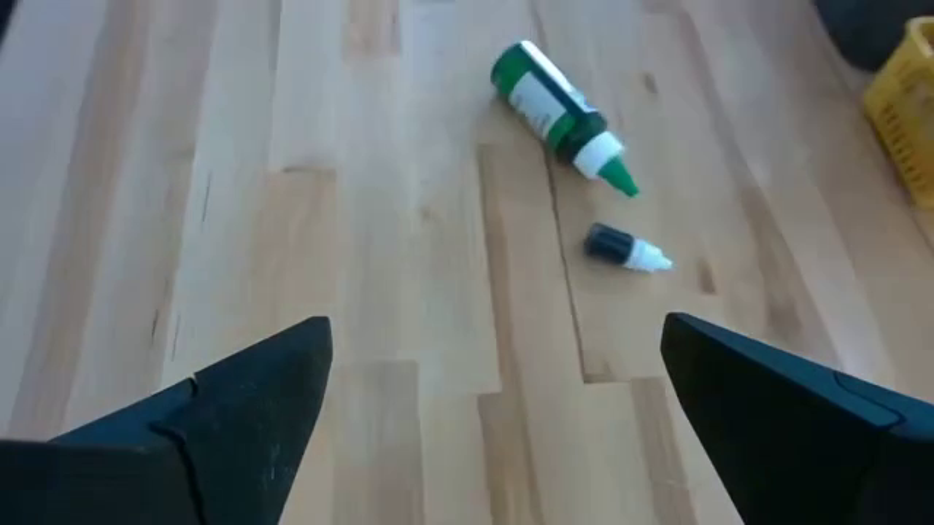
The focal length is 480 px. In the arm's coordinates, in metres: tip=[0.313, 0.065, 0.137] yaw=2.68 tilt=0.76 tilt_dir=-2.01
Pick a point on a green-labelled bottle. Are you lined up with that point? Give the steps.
Green-labelled bottle: pixel (558, 105)
Spot straight below the gripper: (489, 407)
Offset right in the picture ≈ 0.041 m
Offset up in the picture ≈ 0.167 m
Picture right, in the arm's axes = (cos(yaw), sin(yaw)) = (cos(2.68), sin(2.68)) = (-0.895, 0.445)
Picture up, in the arm's axes = (-sin(yaw), cos(yaw)) = (-0.445, -0.895)
Move = offset right × picture right + offset up × picture up = 0.041 × (-0.895, 0.445) + 0.167 × (-0.445, -0.895) = (-0.111, -0.131) m
Target = tip + move = (0.313, 0.065) + (-0.111, -0.131) = (0.202, -0.066) m
Distance to move = √((-0.111)² + (-0.131)²) = 0.172 m
Lined up (within 0.02 m)? 0.172 ≥ 0.02, so no
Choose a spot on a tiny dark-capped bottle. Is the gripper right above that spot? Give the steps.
Tiny dark-capped bottle: pixel (626, 253)
Spot straight below the gripper: (489, 407)
Offset right in the picture ≈ 0.077 m
Offset up in the picture ≈ 0.082 m
Picture right, in the arm's axes = (cos(yaw), sin(yaw)) = (cos(2.68), sin(2.68)) = (-0.895, 0.445)
Picture up, in the arm's axes = (-sin(yaw), cos(yaw)) = (-0.445, -0.895)
Move = offset right × picture right + offset up × picture up = 0.077 × (-0.895, 0.445) + 0.082 × (-0.445, -0.895) = (-0.105, -0.039) m
Target = tip + move = (0.313, 0.065) + (-0.105, -0.039) = (0.208, 0.026) m
Distance to move = √((-0.105)² + (-0.039)²) = 0.112 m
Lined up (within 0.02 m)? 0.112 ≥ 0.02, so no
